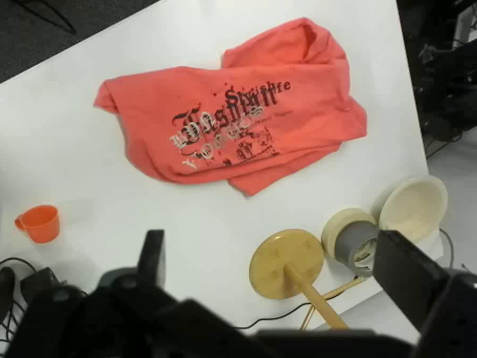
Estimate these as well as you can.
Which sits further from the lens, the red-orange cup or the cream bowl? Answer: The cream bowl
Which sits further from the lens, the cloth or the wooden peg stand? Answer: The wooden peg stand
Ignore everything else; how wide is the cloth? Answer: 23.5 cm
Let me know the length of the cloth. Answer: 39.8 cm
